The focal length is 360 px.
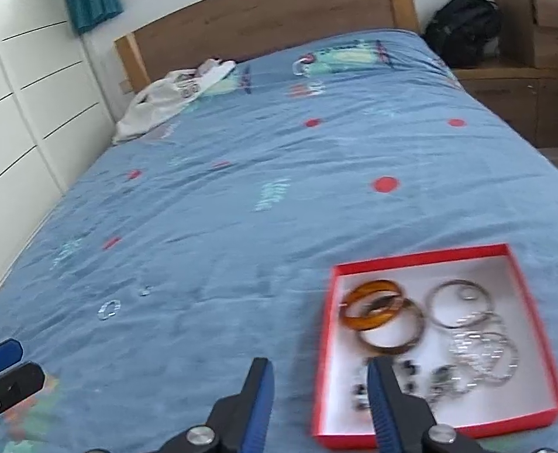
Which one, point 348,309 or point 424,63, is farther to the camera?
point 424,63

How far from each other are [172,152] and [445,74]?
3.284 feet

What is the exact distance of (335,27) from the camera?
61.70 inches

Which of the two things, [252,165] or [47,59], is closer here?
[252,165]

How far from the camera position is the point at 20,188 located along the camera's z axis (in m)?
1.29

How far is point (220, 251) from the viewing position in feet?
1.82

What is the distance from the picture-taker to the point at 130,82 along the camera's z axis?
6.104ft

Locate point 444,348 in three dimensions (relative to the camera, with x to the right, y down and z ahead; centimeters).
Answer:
(16.0, 11.7, 30.9)

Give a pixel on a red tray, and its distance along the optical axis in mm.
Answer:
(325, 346), 322 mm

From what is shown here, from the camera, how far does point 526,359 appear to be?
0.851 feet

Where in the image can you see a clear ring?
(108, 311)

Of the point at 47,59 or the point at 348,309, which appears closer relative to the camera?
the point at 348,309

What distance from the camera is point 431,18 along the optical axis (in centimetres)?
148.0

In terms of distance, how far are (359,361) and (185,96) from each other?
140.4 centimetres

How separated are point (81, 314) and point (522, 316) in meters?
0.64

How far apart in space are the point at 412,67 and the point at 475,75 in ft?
1.28

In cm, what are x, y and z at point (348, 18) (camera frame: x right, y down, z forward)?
(30.7, -103.2, 153.4)

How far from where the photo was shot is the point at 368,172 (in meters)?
0.62

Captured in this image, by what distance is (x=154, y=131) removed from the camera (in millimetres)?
1376
